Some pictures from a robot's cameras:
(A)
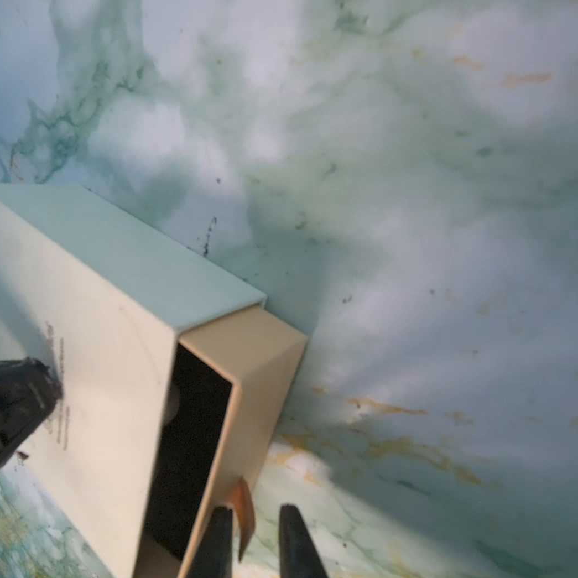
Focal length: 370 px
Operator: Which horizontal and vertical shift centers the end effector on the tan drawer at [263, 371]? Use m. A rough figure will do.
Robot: 0.00 metres right and 0.04 metres up.
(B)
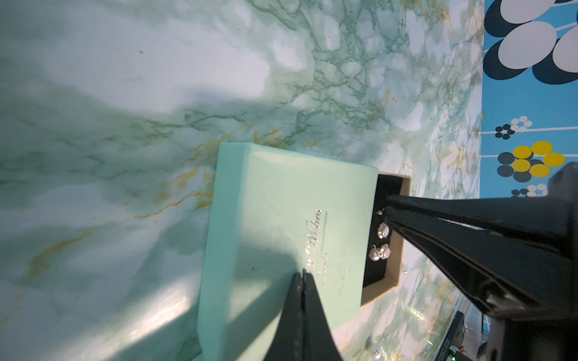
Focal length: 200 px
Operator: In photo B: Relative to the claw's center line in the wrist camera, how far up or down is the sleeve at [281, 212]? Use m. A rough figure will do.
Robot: 0.03 metres up.
